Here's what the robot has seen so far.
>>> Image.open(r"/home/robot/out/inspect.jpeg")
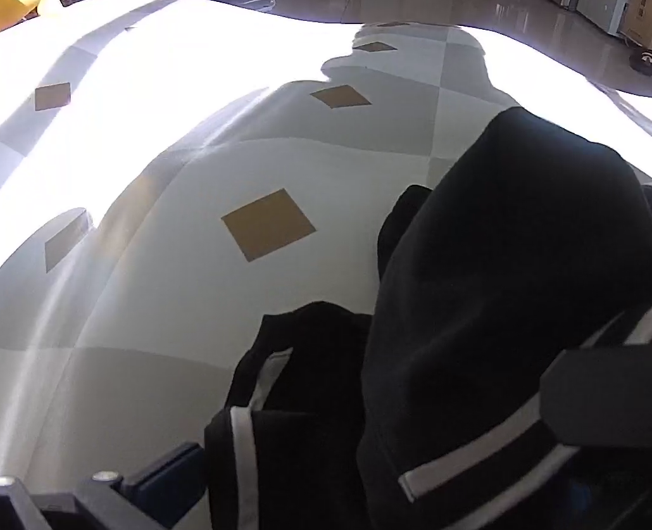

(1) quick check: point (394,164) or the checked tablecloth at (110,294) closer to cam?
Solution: The checked tablecloth at (110,294)
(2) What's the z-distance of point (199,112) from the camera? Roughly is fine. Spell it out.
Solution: Four hundred forty-one millimetres
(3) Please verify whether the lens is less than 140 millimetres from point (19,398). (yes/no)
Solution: No
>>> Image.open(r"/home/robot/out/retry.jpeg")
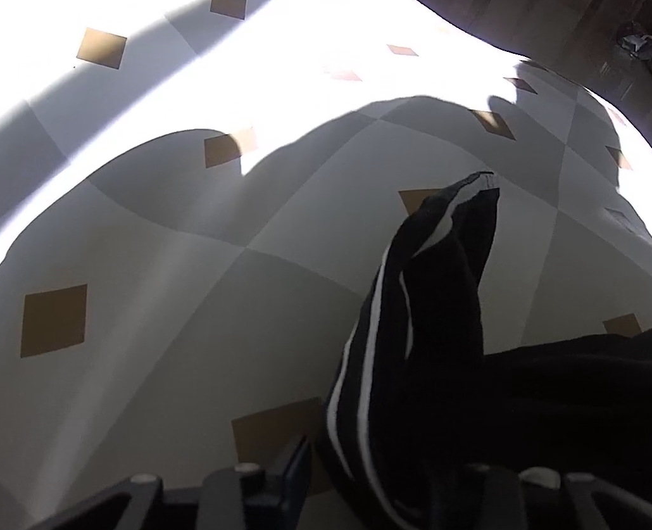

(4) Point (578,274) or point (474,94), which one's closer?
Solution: Point (578,274)
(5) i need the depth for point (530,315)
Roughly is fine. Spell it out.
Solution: Two hundred seventy-eight millimetres
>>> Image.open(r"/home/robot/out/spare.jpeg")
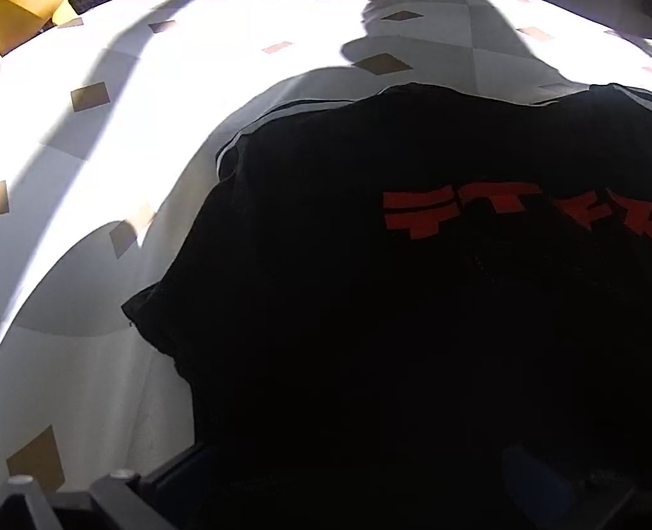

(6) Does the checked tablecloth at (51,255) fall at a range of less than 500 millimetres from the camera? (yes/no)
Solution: Yes
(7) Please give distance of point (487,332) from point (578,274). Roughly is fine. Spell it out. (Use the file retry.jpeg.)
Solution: One hundred eleven millimetres
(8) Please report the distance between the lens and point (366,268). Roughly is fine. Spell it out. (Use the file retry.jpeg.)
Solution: Two hundred sixty-nine millimetres
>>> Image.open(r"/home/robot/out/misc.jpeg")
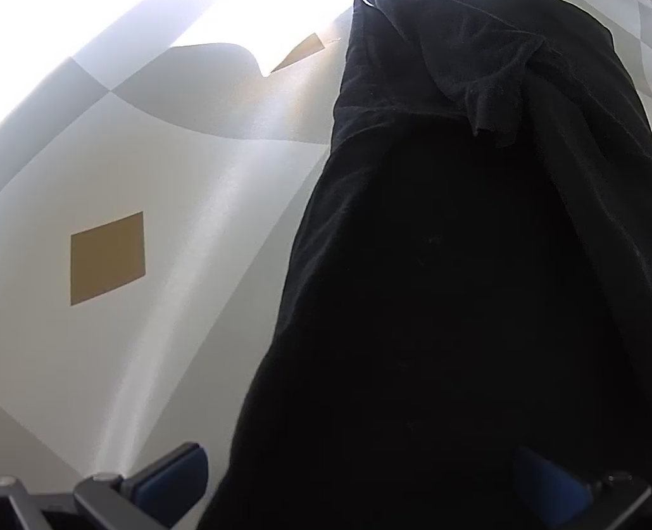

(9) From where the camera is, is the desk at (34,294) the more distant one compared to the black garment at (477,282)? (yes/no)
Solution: Yes
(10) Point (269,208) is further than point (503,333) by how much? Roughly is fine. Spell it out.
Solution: Eighty-one millimetres
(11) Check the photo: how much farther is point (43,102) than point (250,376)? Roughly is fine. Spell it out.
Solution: Seventy-seven millimetres
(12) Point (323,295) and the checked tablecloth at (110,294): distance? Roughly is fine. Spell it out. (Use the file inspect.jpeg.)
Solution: One hundred nineteen millimetres
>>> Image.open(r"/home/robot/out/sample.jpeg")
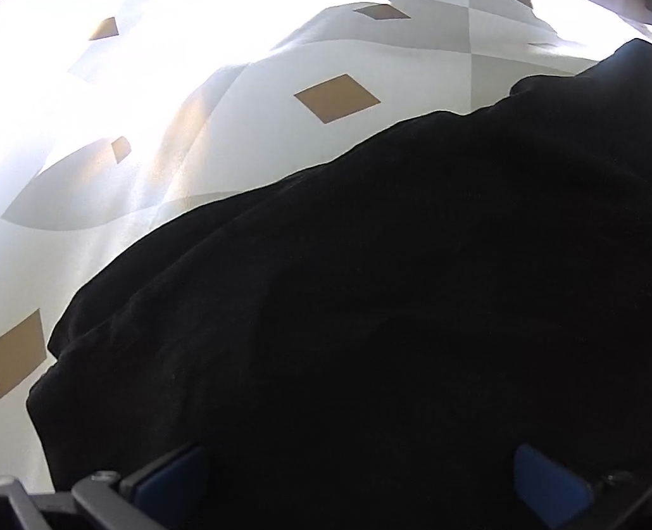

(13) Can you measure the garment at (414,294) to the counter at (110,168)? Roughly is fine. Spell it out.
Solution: Two hundred eighty-one millimetres
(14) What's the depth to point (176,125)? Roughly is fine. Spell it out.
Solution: Three hundred twenty-four millimetres
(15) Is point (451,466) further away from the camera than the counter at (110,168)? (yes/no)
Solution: No
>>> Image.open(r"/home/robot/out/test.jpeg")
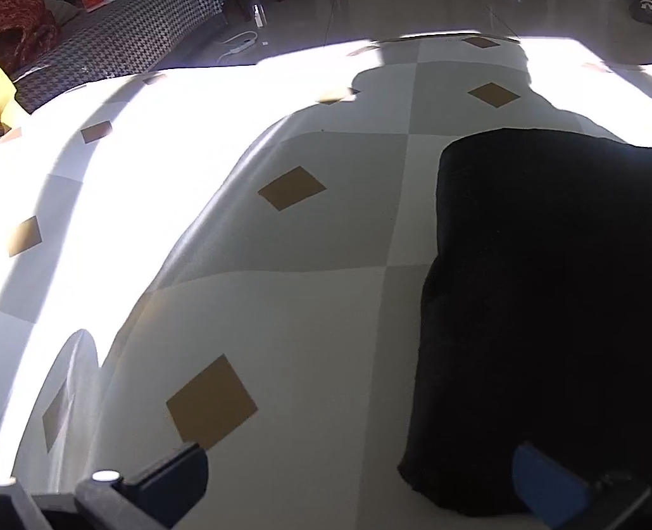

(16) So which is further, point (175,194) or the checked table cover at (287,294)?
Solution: Point (175,194)
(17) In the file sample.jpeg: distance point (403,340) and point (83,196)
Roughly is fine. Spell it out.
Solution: Two hundred eighty millimetres
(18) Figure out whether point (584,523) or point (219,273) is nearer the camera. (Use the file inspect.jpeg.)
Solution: Point (584,523)
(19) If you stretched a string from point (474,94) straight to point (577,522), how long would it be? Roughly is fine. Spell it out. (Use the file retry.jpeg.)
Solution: Four hundred ninety-seven millimetres
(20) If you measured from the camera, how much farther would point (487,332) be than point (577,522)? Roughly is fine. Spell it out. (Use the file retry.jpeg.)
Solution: One hundred ninety-five millimetres
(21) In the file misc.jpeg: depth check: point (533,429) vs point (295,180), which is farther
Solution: Point (295,180)
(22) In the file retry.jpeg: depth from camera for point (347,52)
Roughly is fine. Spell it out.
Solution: Five hundred forty-four millimetres
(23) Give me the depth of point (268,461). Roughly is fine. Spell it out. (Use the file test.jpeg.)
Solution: Two hundred five millimetres
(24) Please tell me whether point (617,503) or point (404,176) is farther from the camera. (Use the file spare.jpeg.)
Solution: Point (404,176)
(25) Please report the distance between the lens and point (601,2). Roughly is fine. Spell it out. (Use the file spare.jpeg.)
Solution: One thousand seven hundred ninety-one millimetres
